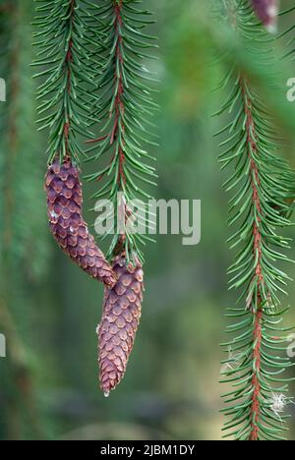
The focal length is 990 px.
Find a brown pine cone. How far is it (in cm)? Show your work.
Location: (119, 322)
Edge pixels: (106, 395), (124, 257)
Size in pixels = √((124 − 106)² + (395 − 257)²) = 139 px
Physical size ≈ 8.4 cm
Distance = focal length × physical size ÷ size in pixels = 990 × 8.4 ÷ 139 = 59.8 cm
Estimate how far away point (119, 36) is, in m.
0.608
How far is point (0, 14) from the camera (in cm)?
80.6
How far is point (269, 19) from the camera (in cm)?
54.9
